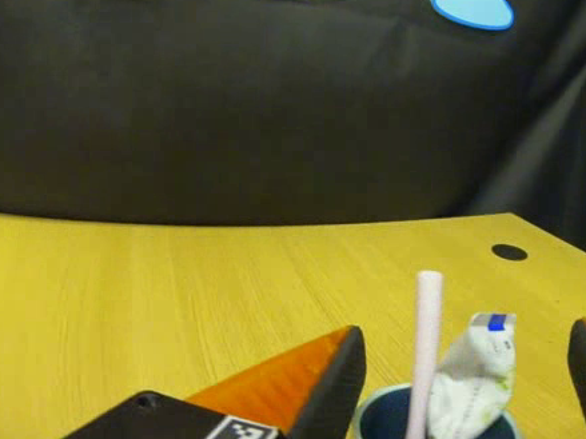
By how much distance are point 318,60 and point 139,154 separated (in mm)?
250

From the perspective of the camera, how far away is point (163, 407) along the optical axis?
0.098m

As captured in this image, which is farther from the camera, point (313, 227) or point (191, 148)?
point (313, 227)

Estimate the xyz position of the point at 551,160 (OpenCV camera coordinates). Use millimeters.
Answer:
(455, -113, 648)

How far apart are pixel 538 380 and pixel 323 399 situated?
0.997 feet

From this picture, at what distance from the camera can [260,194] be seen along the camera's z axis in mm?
555

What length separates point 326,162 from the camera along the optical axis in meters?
0.557

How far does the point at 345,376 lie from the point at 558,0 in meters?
0.705

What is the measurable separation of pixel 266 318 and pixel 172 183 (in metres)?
0.225

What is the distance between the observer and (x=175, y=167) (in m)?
0.504

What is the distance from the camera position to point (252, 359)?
0.336 meters

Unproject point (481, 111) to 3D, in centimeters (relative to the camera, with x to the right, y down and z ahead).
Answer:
(27.8, -18.5, 57.5)

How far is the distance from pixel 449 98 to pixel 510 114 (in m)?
0.134

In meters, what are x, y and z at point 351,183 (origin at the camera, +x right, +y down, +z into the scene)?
(0.081, -0.056, 0.584)

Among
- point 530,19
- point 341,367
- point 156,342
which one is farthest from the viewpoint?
point 530,19

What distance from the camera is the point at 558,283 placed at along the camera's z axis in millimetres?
456

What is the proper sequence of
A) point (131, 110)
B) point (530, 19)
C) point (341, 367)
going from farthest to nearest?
1. point (530, 19)
2. point (131, 110)
3. point (341, 367)

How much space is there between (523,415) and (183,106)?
48.3 centimetres

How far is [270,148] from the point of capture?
0.528 meters

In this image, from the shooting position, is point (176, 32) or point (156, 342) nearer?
point (156, 342)

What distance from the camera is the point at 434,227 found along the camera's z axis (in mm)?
628

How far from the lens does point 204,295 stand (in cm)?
40.9
